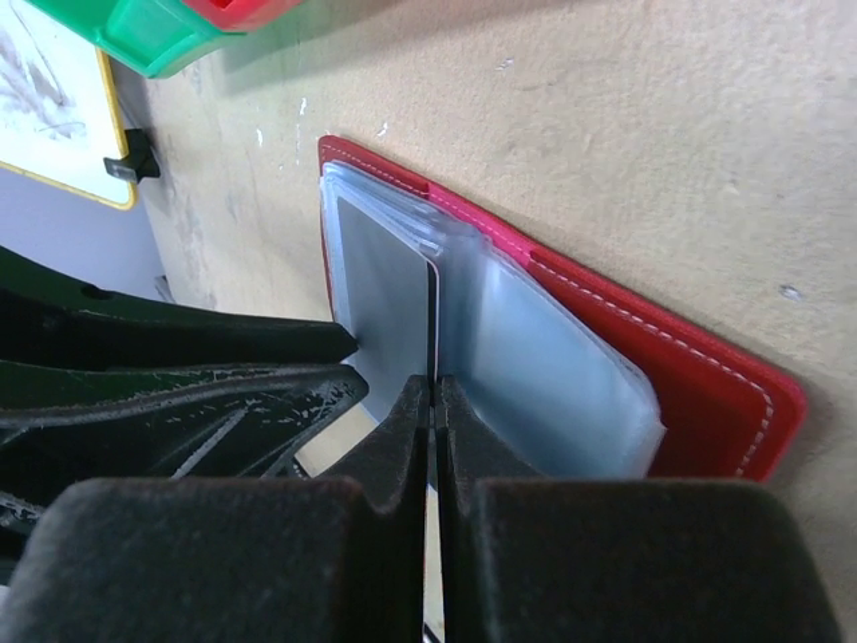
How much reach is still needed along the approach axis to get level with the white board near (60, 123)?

0.307 m.

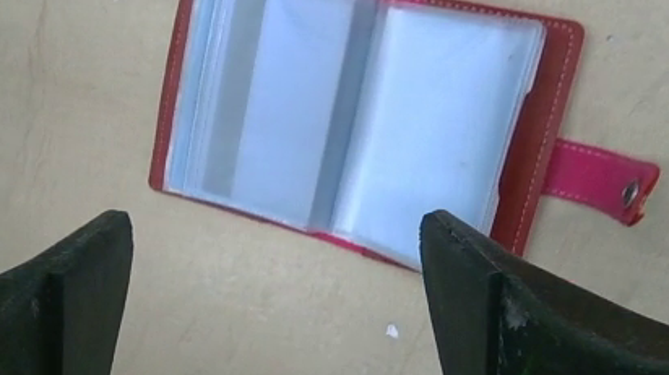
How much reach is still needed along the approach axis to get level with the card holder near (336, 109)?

0.090 m.

